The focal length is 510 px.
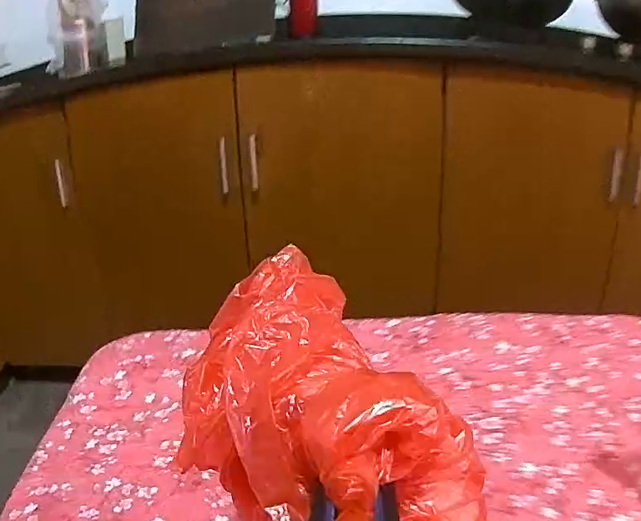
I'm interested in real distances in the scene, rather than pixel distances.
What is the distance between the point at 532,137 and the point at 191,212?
2.243ft

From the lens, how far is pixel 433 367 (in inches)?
15.28

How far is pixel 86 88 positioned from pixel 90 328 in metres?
0.564

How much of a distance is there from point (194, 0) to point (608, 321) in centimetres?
138.2

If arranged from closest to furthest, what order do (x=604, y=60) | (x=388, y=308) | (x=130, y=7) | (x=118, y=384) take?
(x=118, y=384), (x=604, y=60), (x=388, y=308), (x=130, y=7)

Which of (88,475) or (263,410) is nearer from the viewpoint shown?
(263,410)

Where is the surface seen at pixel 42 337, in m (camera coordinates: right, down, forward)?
(-0.724, 0.168, 1.185)

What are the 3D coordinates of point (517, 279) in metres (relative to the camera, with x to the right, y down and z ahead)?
(0.408, 0.029, 1.016)

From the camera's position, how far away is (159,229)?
1.049 m

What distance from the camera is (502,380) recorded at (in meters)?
0.368

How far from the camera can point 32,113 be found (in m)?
0.977

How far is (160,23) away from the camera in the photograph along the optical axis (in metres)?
1.357

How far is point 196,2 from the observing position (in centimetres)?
134.4

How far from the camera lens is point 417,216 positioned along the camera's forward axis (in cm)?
99.1

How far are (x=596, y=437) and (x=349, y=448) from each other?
27.5cm

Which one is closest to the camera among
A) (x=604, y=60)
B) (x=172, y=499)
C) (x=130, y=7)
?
(x=172, y=499)

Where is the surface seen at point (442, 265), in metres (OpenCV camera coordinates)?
(0.246, 0.006, 1.024)

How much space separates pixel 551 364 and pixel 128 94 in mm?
911

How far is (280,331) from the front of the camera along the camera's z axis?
145mm

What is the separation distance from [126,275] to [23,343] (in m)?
0.410

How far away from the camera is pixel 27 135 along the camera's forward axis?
99.5 cm

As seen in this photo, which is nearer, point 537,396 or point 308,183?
point 537,396

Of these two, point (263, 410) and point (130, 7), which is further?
point (130, 7)
